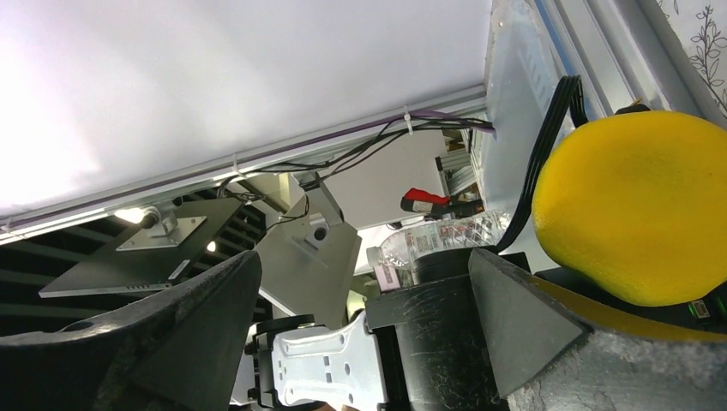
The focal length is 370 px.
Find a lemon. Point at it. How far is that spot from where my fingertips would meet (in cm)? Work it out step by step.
Where the fingertips would meet: at (365, 255), depth ≈ 14.9 cm
Lemon: at (629, 199), depth ≈ 12.8 cm
Forward = object depth − fingertip depth = 12.8 − 14.9 = -2.1 cm
Right of the fingertips ≈ 9.3 cm
Down from the fingertips ≈ -2.2 cm
Straight-line distance = √(forward² + right² + down²) = √((-2.1)² + 9.3² + (-2.2)²) = 9.8 cm
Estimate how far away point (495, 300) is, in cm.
12.1
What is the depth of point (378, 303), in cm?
18.7
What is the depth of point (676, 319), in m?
0.15
